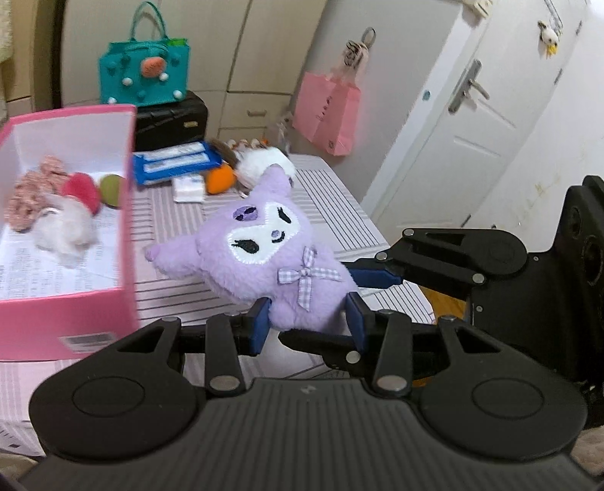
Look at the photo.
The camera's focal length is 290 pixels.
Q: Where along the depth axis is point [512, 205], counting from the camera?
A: around 1271 mm
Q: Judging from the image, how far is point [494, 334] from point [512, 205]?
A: around 1613 mm
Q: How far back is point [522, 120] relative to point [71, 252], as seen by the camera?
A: around 750 mm
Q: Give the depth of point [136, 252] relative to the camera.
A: around 279 mm
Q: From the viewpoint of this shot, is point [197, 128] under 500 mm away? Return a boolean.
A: false
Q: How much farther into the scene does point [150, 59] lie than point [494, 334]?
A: around 487 mm
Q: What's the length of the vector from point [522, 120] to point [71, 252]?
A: around 1626 mm
